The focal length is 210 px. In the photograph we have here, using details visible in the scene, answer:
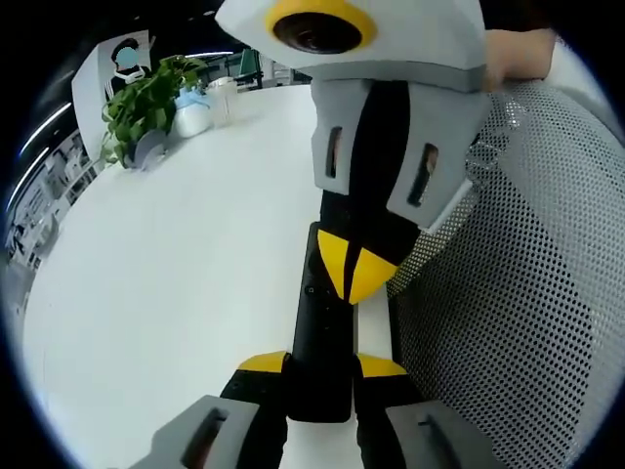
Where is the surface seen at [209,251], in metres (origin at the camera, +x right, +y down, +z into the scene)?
(-0.110, 0.003, 0.179)

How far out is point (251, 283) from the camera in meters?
0.160

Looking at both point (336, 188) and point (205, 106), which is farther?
point (205, 106)

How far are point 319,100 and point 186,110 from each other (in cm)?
53.6

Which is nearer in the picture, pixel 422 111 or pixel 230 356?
pixel 422 111

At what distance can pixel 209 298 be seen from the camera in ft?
0.493

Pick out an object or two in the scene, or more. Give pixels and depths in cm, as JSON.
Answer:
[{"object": "white desk", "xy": [166, 283], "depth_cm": 15.6}, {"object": "black remote", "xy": [320, 332], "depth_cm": 11.6}]

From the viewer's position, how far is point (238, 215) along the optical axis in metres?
0.210

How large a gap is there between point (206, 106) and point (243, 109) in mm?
158

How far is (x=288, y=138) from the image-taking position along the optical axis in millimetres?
337

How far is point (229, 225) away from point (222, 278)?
0.065m

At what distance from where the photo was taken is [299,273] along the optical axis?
6.54 inches

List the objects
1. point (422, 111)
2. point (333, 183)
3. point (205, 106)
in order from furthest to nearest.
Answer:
1. point (205, 106)
2. point (333, 183)
3. point (422, 111)

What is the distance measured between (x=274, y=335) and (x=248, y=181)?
20.0 centimetres

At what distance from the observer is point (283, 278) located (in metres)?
0.163

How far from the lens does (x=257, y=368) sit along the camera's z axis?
0.082 m

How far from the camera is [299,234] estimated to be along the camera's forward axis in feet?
0.629

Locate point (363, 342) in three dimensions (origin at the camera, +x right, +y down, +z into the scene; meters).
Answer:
(0.028, 0.063, 0.126)
